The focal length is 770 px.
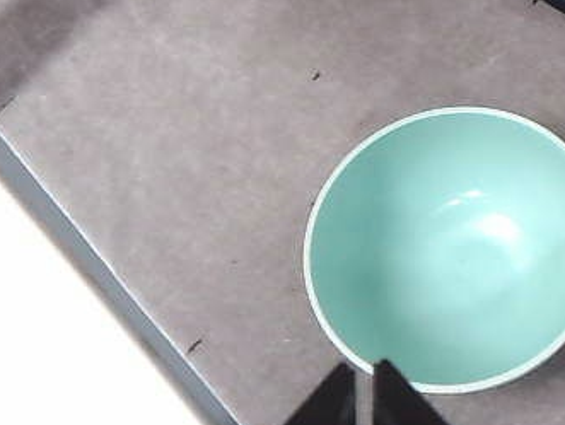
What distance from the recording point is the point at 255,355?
0.371 m

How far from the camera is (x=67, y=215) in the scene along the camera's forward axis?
1.479ft

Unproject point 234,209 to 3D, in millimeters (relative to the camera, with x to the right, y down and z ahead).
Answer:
(-25, -2, 408)

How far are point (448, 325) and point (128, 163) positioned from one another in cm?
21.1

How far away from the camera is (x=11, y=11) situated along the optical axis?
542mm

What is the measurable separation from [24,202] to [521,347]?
303 millimetres

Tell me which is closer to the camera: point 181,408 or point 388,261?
point 388,261

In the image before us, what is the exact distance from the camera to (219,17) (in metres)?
0.467

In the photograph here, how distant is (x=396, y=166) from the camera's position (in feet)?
1.124

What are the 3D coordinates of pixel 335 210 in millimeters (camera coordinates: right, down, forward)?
(23, -1, 336)

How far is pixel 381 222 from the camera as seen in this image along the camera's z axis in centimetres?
35.0

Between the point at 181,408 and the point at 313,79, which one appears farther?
the point at 313,79

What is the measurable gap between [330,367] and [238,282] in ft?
0.220

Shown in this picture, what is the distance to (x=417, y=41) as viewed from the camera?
0.406 meters

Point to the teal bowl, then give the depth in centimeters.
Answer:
[458,243], 35.2 centimeters

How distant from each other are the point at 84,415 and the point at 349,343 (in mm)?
152

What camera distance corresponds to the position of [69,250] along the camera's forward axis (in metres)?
0.444

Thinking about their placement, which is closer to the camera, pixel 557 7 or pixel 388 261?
pixel 388 261
